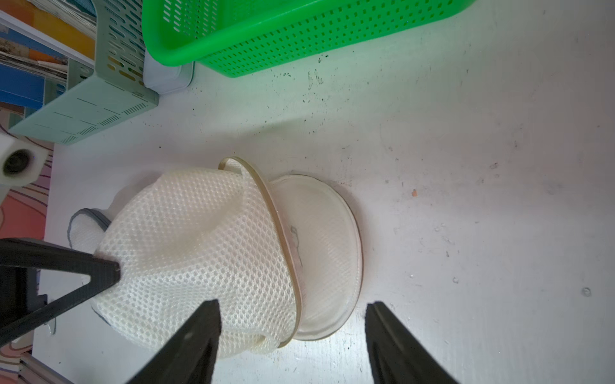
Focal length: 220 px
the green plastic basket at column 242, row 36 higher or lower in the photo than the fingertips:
higher
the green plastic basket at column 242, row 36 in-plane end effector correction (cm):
5 to the left and 12 up
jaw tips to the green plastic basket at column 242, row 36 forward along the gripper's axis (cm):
17
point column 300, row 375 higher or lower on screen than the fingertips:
lower
